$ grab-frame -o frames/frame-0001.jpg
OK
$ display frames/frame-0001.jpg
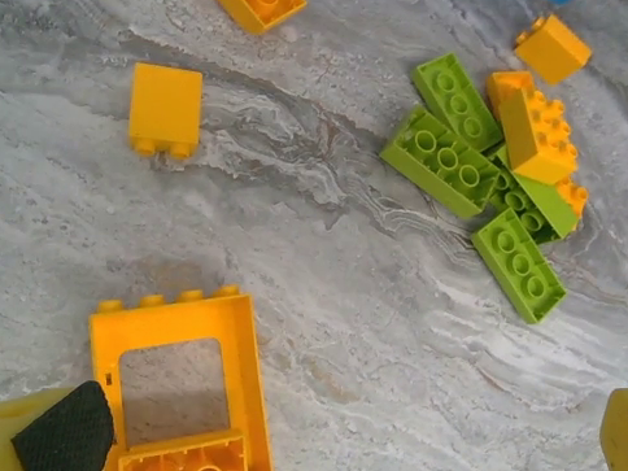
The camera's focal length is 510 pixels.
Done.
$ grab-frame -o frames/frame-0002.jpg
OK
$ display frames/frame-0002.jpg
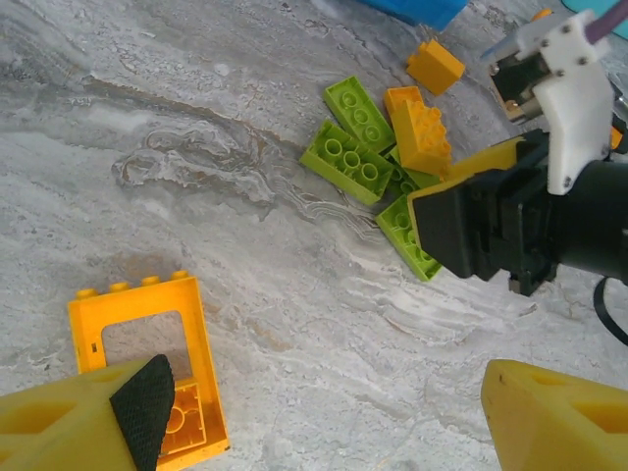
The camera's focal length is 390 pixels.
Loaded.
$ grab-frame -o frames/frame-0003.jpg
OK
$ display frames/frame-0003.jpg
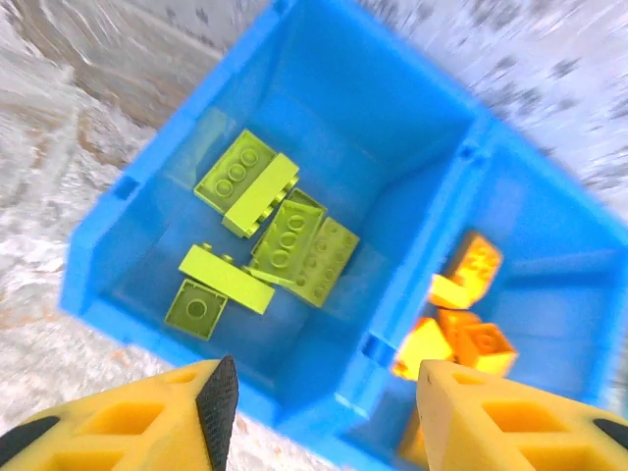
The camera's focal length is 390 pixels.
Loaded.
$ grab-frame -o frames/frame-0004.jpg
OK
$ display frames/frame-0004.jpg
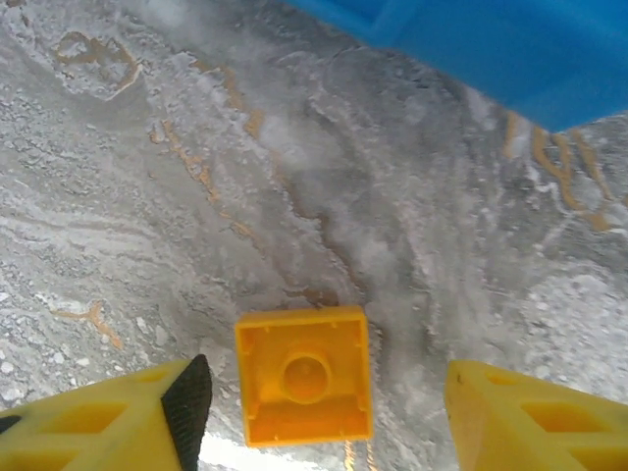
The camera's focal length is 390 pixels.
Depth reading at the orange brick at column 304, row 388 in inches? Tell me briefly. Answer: 3.7 inches from the camera.
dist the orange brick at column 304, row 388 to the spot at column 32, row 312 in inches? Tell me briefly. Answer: The distance is about 3.1 inches.
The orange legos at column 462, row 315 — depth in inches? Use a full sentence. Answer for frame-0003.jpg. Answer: The orange legos at column 462, row 315 sits about 12.8 inches away.
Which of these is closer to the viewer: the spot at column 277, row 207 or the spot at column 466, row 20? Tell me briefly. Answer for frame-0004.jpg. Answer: The closer one is the spot at column 466, row 20.
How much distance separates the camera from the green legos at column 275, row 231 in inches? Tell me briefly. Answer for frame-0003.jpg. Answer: Estimated at 11.1 inches.
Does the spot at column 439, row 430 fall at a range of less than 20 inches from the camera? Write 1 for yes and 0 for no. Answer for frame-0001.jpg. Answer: 1
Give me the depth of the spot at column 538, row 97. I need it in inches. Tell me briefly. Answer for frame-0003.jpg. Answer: Maybe 10.3 inches.
